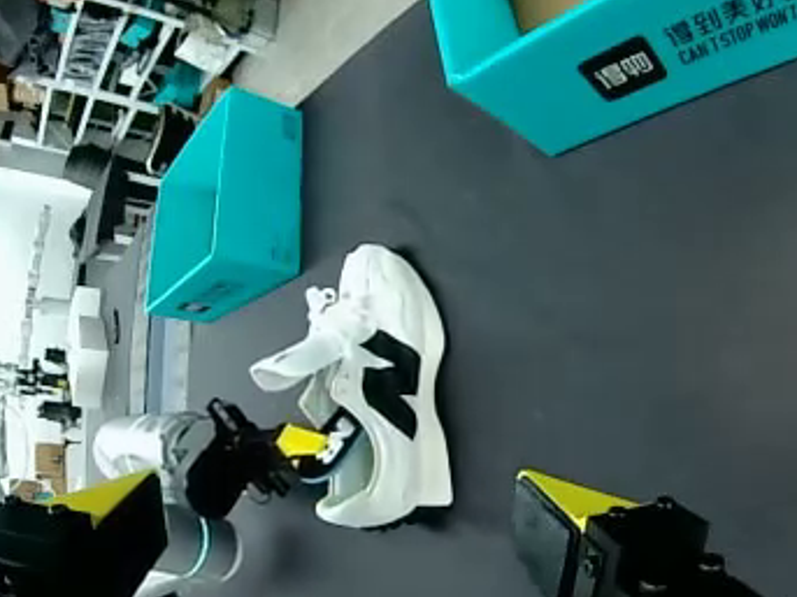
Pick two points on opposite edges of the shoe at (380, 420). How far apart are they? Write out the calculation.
Physical span ≈ 23.5 cm
Opposite edges: (319, 288), (420, 505)
Span in the image = √((420 - 319)² + (505 - 288)²) = 239 px
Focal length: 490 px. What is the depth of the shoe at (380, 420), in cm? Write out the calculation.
Depth = focal length × physical span / span in the image = 490 × 23.5 / 239 = 48.2 cm
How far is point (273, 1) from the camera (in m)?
3.09
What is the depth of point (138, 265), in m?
1.74
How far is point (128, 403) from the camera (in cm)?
157.7
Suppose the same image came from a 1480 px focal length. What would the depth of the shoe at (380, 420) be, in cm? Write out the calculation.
Depth = focal length × physical span / span in the image = 1480 × 23.5 / 239 = 145.5 cm
